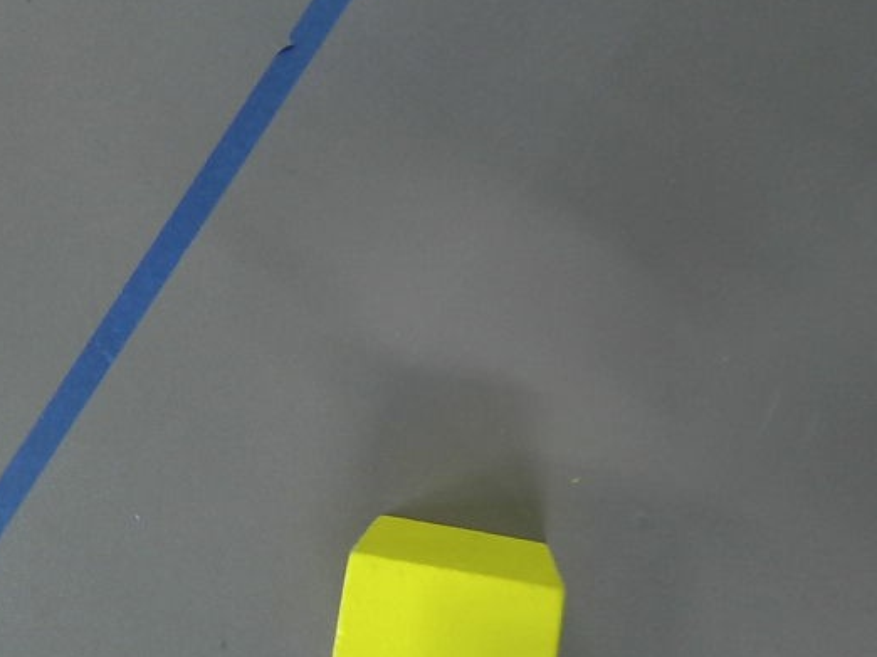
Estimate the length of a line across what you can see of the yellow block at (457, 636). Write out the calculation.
Actual size ≈ 5.0 cm
Edge pixels: (338, 620), (554, 650)
Apparent size = √((554 − 338)² + (650 − 620)²) = 218 px
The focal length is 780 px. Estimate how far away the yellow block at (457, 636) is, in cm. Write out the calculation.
Depth = focal length × actual size ÷ apparent size = 780 × 5.0 ÷ 218 = 17.9 cm
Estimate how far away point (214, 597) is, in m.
0.233
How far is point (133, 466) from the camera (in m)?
0.237
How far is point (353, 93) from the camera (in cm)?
23.8
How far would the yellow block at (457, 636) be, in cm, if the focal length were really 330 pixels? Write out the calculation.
Depth = focal length × actual size ÷ apparent size = 330 × 5.0 ÷ 218 = 7.6 cm
